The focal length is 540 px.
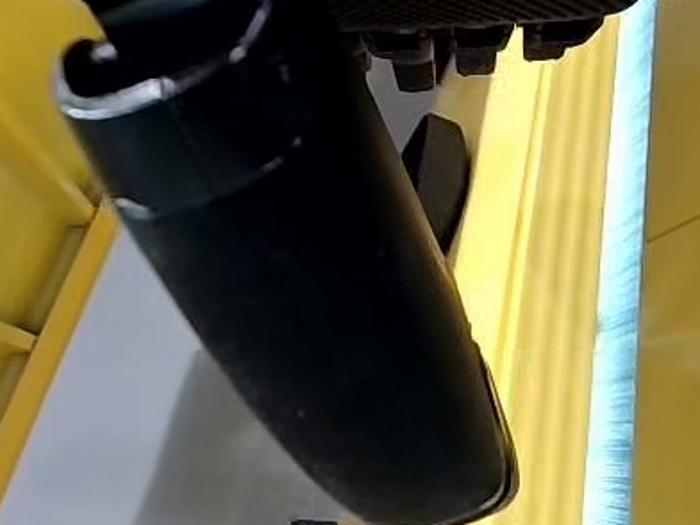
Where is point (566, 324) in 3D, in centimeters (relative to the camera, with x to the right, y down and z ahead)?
(10.6, 3.1, 25.8)

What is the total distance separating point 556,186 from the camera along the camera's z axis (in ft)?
0.93

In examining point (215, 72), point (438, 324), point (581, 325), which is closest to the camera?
point (215, 72)

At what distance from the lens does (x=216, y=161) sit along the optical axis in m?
0.05

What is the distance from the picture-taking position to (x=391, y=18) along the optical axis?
6.7 centimetres

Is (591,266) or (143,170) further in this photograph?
(591,266)

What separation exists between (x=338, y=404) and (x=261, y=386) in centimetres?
1.0

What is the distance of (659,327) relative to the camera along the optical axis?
677 mm

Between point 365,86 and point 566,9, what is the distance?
2.7 centimetres

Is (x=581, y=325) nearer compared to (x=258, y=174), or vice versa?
(x=258, y=174)

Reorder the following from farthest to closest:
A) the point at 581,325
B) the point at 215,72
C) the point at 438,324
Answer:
the point at 581,325 → the point at 438,324 → the point at 215,72

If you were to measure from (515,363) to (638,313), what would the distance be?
1.937 ft

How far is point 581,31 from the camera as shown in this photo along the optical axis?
88mm

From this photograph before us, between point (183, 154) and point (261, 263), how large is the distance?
0.01 metres

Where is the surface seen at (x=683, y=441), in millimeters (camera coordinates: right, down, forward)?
(374, 203, 583)

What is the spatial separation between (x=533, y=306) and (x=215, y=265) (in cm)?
22.7

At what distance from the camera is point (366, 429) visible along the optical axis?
0.250ft

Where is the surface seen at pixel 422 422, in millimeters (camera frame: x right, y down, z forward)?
(10, 22, 77)

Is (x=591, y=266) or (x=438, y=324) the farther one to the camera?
(x=591, y=266)

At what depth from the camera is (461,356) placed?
0.08 meters

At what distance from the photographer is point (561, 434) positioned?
24.0 cm

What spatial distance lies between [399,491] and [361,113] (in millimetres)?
57

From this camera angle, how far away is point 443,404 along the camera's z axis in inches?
3.06
